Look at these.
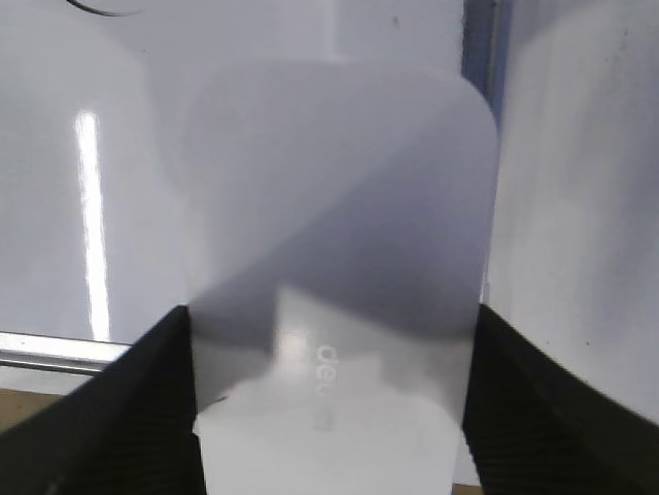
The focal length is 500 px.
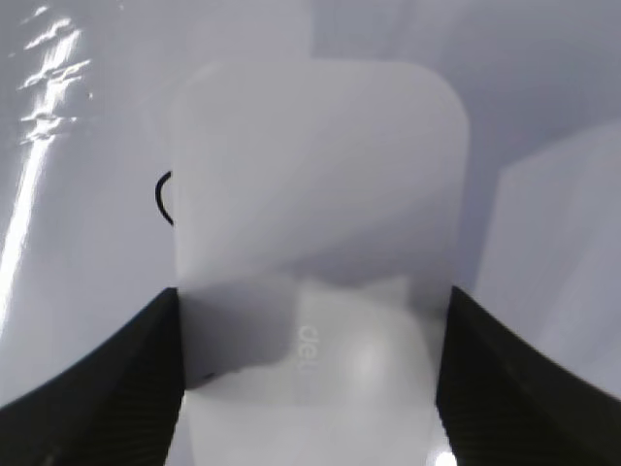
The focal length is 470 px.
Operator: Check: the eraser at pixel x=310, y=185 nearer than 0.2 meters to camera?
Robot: Yes.
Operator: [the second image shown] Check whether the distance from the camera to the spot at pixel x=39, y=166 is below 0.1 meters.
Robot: No.
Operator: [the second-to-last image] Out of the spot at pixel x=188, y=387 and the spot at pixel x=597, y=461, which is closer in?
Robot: The spot at pixel x=597, y=461.
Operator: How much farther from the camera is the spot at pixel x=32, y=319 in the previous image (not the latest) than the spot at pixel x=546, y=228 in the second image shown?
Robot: 0.093 meters.
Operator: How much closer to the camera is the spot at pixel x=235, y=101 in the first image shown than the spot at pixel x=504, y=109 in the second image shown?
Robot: 0.078 meters.
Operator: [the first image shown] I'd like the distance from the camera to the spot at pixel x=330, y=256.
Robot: Approximately 0.101 meters.
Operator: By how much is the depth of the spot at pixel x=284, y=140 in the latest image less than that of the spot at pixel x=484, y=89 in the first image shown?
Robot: 0.116 meters.
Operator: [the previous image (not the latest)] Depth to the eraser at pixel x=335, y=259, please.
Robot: Approximately 0.101 meters.
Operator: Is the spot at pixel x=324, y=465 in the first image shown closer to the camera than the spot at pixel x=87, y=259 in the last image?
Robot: Yes.
